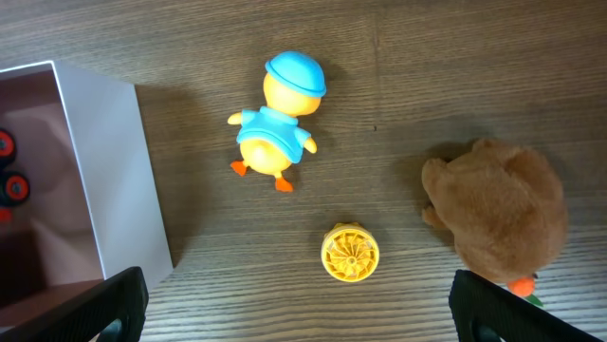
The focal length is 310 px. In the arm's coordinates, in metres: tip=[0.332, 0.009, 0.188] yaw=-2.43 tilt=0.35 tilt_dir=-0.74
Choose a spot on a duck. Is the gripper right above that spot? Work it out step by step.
Duck: pixel (275, 123)
Spot straight below the gripper: (310, 188)
Gap right in the picture: about -0.028 m
Gap up in the picture: about 0.059 m
Picture right, in the arm's axes = (cos(yaw), sin(yaw)) = (cos(-2.43), sin(-2.43)) = (-0.757, -0.653)
Picture up, in the arm's axes = (-sin(yaw), cos(yaw)) = (0.653, -0.757)
Move = gap right * picture right + gap up * picture up = -0.028 * (-0.757, -0.653) + 0.059 * (0.653, -0.757) = (0.060, -0.026) m
Target = tip + move = (0.332, 0.009) + (0.060, -0.026) = (0.392, -0.017) m
Length of the move = sqrt(0.060^2 + (-0.026)^2) = 0.065 m
Lined up (within 0.02 m)? 0.065 >= 0.02, so no
